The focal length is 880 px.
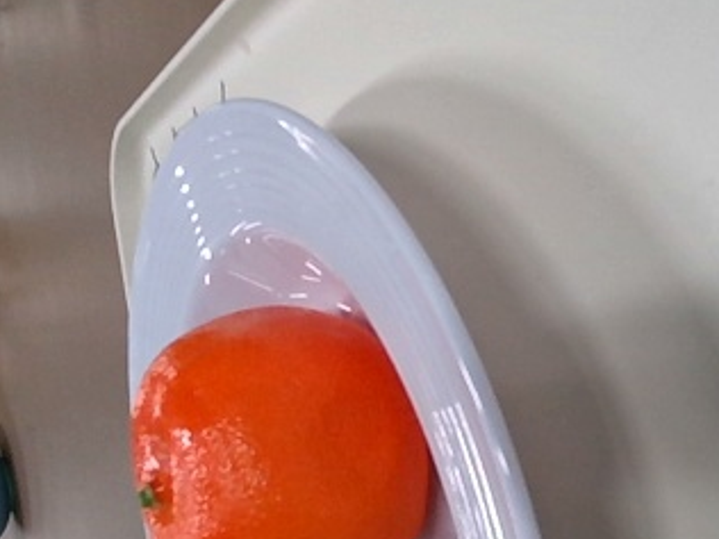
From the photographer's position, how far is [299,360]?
7.34 inches

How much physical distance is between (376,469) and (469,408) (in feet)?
0.16

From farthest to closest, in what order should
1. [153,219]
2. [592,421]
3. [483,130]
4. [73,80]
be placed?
[73,80]
[153,219]
[483,130]
[592,421]

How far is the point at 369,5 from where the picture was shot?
215 millimetres

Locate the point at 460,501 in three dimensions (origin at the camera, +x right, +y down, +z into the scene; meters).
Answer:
(0.017, 0.039, 0.145)

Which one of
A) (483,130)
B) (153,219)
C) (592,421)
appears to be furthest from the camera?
(153,219)

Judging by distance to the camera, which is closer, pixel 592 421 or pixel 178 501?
pixel 592 421

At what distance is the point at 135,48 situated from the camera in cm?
39.5

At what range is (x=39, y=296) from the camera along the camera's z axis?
0.66 meters

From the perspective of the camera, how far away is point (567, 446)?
0.17 meters

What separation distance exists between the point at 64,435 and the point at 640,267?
22.57 inches

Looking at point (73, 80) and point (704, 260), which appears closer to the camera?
point (704, 260)

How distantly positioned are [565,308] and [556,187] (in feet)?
0.08

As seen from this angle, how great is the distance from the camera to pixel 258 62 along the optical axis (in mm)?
273

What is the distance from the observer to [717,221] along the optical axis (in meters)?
0.13

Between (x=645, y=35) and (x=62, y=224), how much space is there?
478 millimetres

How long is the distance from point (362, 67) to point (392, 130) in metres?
0.02

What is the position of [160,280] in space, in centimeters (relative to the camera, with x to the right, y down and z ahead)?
(-5.8, 0.4, 26.9)

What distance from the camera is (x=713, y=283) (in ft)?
0.44

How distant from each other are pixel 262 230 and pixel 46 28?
0.38 m

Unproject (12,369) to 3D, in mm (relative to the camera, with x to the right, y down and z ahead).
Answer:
(-302, 89, 815)

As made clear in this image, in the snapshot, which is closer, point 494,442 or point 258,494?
point 494,442

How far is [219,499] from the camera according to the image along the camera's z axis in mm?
178
